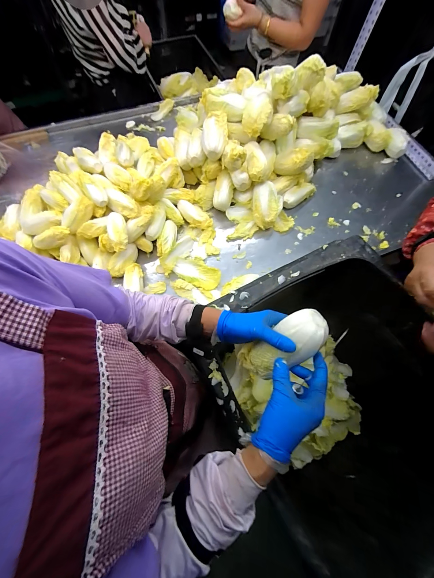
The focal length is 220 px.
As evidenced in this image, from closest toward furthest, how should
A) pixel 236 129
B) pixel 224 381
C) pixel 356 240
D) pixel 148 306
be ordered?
pixel 148 306
pixel 224 381
pixel 356 240
pixel 236 129

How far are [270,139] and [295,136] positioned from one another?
158 mm

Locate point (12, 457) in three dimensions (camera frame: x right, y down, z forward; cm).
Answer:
(-14.7, 12.2, 14.4)

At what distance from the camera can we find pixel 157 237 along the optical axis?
764mm

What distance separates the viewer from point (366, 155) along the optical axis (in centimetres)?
111.6

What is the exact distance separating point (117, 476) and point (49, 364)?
0.401 feet

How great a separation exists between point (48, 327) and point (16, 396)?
0.211ft

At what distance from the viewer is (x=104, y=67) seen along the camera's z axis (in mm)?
1115

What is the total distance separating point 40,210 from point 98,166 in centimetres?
24.5

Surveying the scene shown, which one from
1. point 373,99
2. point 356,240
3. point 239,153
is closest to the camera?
point 356,240

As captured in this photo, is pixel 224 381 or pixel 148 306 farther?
pixel 224 381

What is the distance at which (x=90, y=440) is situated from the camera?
18.6 centimetres

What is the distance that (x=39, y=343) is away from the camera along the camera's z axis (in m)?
0.191

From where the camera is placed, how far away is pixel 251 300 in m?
0.563

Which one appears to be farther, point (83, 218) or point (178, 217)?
point (178, 217)

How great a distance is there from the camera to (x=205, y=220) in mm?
820

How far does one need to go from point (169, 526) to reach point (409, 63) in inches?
78.80

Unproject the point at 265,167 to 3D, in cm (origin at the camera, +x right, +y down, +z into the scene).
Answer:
(16.2, -41.0, 79.5)

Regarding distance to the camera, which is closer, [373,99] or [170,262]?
[170,262]

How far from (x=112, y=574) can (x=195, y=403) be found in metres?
0.286

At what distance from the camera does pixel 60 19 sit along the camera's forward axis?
101.2 cm

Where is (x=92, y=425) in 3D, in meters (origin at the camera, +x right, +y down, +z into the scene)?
(-0.117, 0.129, 0.193)

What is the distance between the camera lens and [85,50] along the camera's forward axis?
1.070 meters
